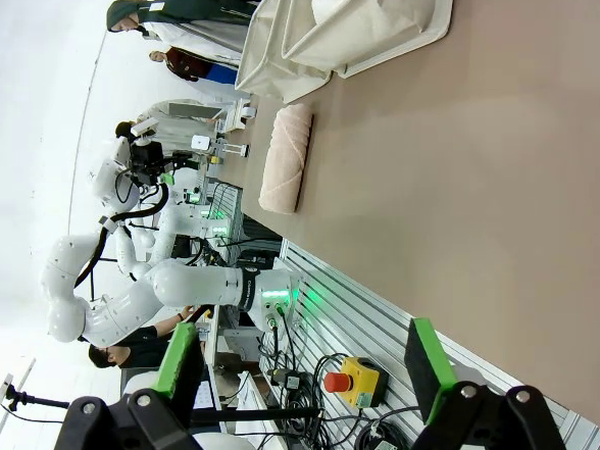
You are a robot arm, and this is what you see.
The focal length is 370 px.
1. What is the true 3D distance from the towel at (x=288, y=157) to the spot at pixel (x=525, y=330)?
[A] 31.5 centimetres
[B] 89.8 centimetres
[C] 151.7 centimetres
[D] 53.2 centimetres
D
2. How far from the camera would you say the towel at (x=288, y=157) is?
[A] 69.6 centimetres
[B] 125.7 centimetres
A
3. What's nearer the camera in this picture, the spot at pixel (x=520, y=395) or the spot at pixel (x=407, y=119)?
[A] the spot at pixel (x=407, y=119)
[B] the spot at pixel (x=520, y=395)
B
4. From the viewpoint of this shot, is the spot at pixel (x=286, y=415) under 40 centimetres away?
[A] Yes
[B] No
B
